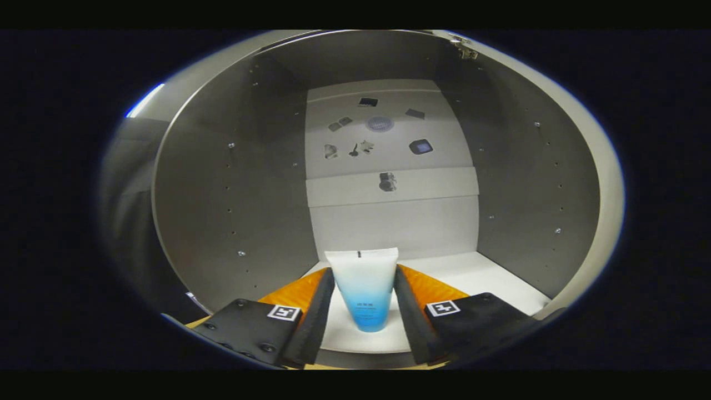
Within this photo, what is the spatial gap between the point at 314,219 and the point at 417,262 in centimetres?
30.0

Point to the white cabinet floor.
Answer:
(472, 278)

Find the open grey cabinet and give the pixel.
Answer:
(233, 183)

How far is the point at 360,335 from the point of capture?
16.5 cm

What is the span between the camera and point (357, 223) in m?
0.467

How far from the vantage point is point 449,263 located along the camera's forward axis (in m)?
0.386

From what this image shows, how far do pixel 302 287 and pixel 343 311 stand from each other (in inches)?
6.30

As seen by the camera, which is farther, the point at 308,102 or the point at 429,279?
the point at 308,102

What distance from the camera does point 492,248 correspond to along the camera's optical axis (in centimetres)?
34.5

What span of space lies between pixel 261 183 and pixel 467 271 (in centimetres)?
45.3

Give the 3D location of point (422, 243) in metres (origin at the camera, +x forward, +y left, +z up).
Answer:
(0.449, -0.162, -0.107)

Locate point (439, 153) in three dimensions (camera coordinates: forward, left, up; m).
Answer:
(0.433, -0.211, 0.163)

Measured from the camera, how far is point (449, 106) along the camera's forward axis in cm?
41.8

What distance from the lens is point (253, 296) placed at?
211mm

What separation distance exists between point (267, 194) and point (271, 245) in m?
0.106

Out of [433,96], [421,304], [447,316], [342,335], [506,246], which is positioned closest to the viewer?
[447,316]

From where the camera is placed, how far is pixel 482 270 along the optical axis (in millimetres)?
305

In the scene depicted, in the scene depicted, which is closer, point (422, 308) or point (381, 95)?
point (422, 308)

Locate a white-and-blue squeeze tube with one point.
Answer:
[364, 289]

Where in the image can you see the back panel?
(389, 221)

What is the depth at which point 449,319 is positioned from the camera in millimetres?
61
